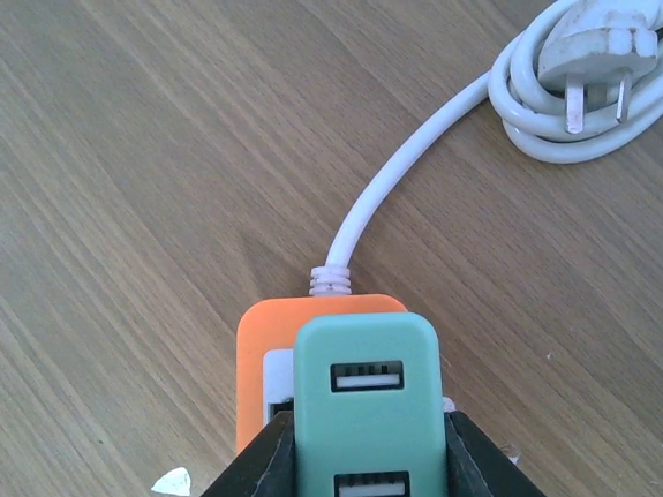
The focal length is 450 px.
<question>From the camera's view, does putting your hand on the right side of the white plug and pushing move the white plug toward the green USB charger block @ (370, 435)?</question>
<answer>yes</answer>
<question>Someone told to hand over the left one of the white plug and the green USB charger block @ (370, 435), as seen in this photo, gives the white plug. Was that wrong?</question>
<answer>yes</answer>
<question>If this photo were flipped upside down, would the white plug appear below the green USB charger block @ (370, 435)?</question>
<answer>yes</answer>
<question>Turn the image upside down: which of the green USB charger block @ (370, 435) or the white plug would now appear higher?</question>
<answer>the green USB charger block</answer>
